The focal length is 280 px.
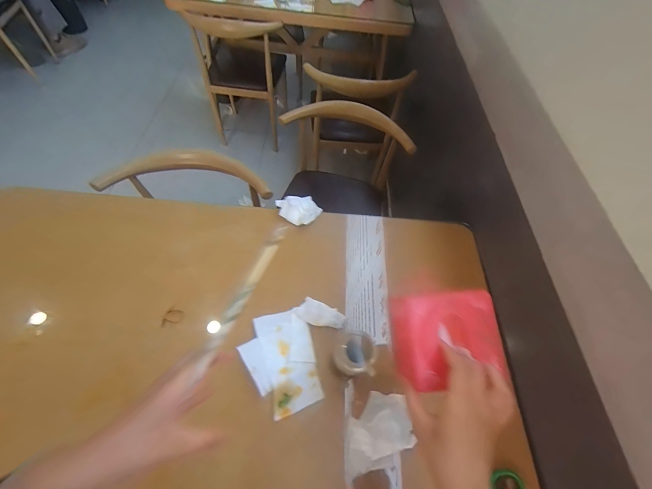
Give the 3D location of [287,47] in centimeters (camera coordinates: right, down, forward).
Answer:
(-21.8, -110.2, 155.5)

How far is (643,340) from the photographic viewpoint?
33.8 cm

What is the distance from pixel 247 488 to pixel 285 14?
1662 millimetres

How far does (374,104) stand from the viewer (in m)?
1.287

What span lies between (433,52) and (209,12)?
3.496ft

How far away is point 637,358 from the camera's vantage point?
0.342m

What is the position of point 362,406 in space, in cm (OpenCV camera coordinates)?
(6.4, 28.4, 48.7)

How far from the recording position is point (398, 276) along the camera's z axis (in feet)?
2.328

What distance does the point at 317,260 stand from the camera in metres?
1.010

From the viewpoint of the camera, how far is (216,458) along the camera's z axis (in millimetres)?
430

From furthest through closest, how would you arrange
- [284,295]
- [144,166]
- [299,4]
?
[299,4] → [284,295] → [144,166]

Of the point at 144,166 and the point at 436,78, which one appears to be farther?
the point at 436,78

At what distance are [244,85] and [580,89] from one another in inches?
54.22

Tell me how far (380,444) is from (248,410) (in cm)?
22.4

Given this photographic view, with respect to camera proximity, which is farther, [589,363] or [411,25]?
[411,25]

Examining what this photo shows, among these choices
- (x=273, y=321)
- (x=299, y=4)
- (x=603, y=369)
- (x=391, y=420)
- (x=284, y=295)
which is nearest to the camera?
(x=603, y=369)

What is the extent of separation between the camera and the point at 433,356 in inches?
12.62

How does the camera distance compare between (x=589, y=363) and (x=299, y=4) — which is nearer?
(x=589, y=363)

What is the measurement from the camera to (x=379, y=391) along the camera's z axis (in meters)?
0.494

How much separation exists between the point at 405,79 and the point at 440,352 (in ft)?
3.676

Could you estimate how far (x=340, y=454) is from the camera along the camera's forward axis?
0.455 metres

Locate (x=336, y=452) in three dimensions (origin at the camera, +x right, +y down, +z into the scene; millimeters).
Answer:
(17, 342, 458)

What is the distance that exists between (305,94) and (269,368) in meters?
2.012
